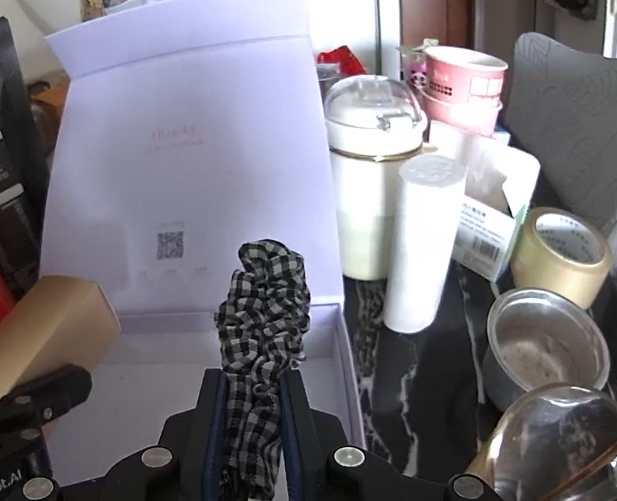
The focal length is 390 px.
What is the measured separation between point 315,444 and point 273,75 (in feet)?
0.903

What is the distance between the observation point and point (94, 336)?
6.73 inches

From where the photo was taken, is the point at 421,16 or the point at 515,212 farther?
the point at 421,16

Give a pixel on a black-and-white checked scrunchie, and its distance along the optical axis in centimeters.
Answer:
[261,314], 12.8 centimeters

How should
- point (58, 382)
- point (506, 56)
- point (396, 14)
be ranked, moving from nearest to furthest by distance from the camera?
point (58, 382)
point (396, 14)
point (506, 56)

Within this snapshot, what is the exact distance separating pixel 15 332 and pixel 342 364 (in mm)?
183

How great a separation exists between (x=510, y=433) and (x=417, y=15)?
379.8 centimetres

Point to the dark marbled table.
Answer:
[427,384]

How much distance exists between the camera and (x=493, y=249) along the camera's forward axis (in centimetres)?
32.7

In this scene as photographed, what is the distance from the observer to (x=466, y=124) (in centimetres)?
34.4

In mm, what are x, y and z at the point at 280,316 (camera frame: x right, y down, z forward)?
(-9, 22, 128)

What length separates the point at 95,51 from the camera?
276mm

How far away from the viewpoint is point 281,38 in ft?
0.977

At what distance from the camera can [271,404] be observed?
0.363ft

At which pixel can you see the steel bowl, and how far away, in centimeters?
(542,346), 26.2 centimeters

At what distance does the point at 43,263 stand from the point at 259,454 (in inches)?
9.61

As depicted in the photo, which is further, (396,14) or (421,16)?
(421,16)

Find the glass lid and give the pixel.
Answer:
(573,473)

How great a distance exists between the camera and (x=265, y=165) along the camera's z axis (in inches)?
10.49

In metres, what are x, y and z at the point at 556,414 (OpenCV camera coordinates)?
(0.106, 0.064, 0.130)

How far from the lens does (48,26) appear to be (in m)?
0.446
